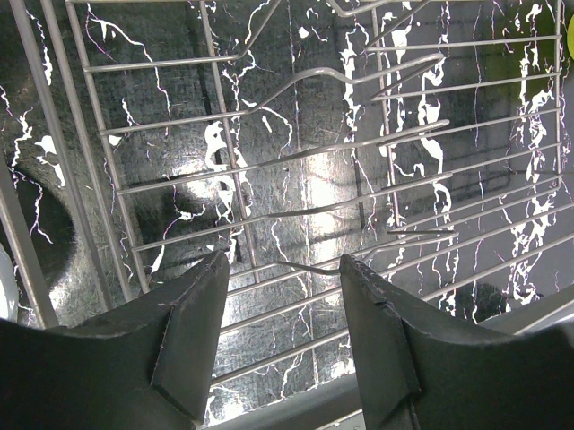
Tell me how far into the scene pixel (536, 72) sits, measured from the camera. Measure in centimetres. Around 32.2 centimetres.
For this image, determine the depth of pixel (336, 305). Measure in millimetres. Around 266 millimetres.
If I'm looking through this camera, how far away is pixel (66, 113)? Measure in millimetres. Around 181 millimetres.
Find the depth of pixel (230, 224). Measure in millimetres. Around 222 millimetres.
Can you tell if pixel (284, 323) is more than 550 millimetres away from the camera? No.
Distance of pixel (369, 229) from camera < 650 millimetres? Yes.
